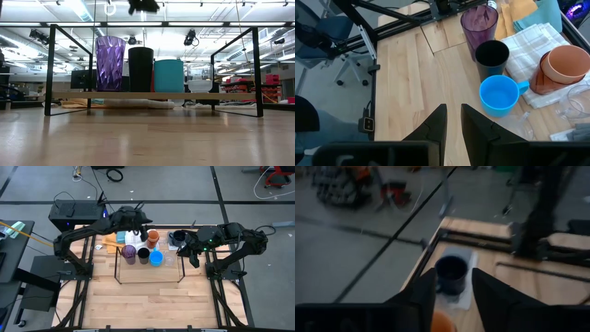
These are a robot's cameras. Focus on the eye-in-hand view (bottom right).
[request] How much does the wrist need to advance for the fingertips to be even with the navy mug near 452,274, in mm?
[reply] Around 352mm to go.
